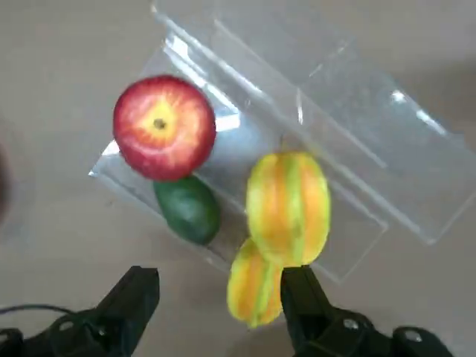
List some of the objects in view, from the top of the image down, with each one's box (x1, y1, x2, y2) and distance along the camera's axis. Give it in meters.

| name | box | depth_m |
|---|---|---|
| clear plastic bag | [91, 0, 476, 281] | 0.355 |
| red apple | [113, 75, 216, 181] | 0.200 |
| green avocado | [153, 176, 220, 245] | 0.287 |

